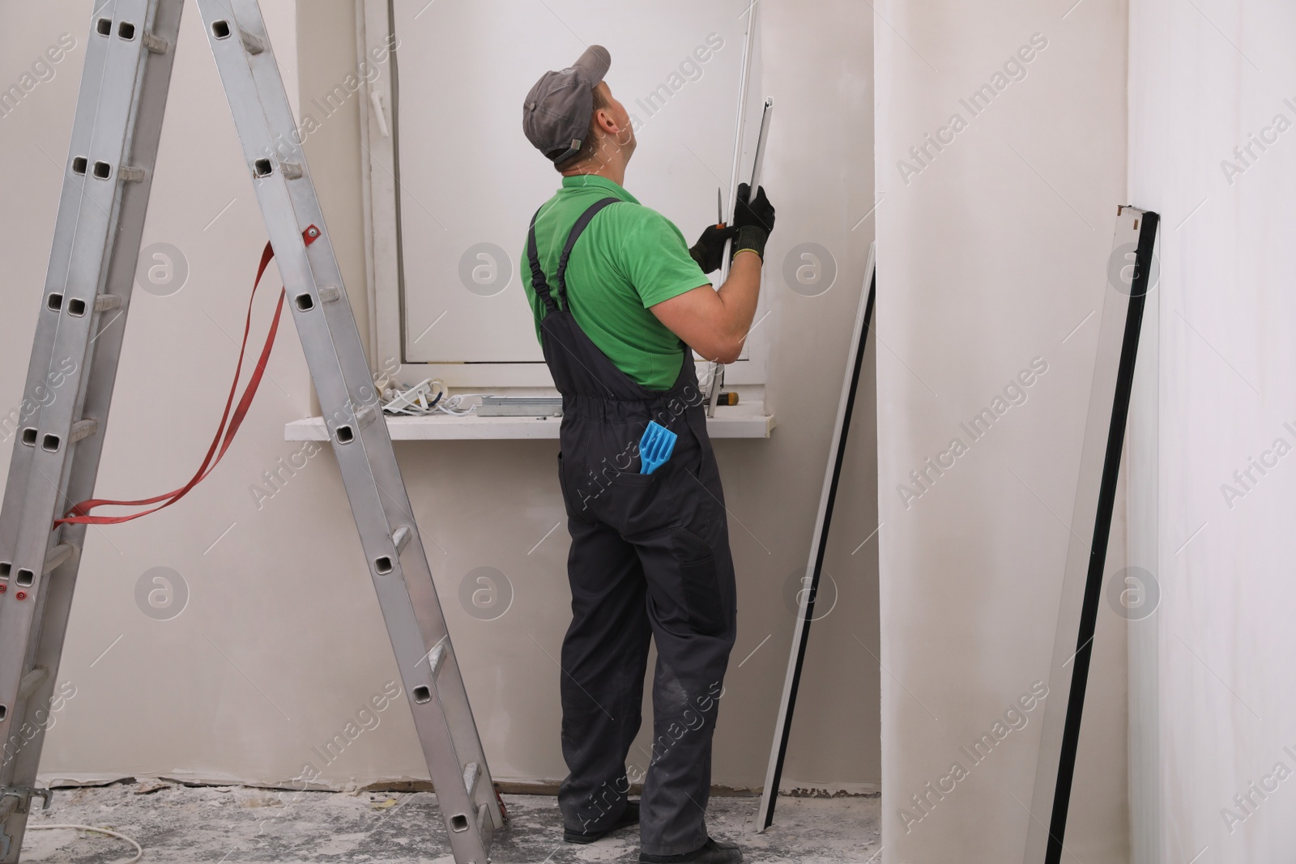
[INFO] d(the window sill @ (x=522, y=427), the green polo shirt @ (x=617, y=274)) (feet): 1.9
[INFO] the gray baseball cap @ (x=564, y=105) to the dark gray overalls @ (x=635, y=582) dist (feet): 3.5
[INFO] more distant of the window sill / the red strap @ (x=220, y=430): window sill
